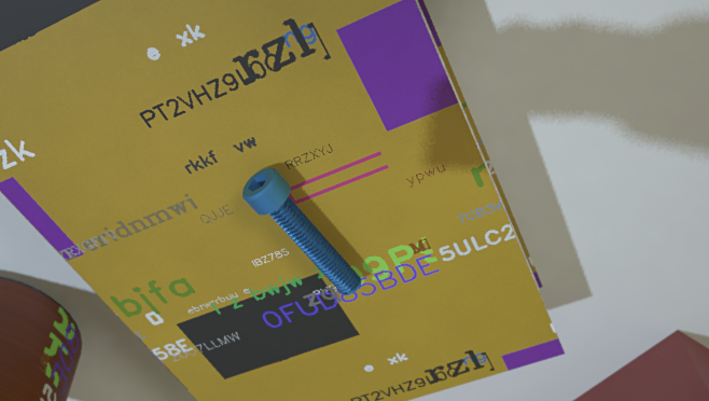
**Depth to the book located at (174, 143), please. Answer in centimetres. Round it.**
21 cm

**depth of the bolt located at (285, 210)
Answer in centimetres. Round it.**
22 cm

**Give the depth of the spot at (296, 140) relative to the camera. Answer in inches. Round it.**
8 in

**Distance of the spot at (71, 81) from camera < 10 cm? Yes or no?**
no

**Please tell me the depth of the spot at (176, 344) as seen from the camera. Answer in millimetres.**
263 mm

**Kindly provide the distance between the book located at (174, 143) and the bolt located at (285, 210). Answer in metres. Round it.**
0.04 m

